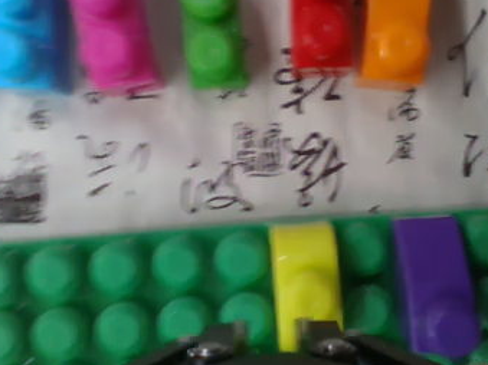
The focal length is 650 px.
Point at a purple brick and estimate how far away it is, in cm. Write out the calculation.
Pixel: (441, 322)
Edge pixels: (429, 217), (444, 356)
Apparent size = √((444 - 429)² + (356 - 217)²) = 140 px
Physical size ≈ 6.6 cm
Distance = focal length × physical size / apparent size = 650 × 6.6 / 140 = 30.6 cm
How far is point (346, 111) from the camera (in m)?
0.37
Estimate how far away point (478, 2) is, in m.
0.37
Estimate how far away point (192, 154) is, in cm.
36.2
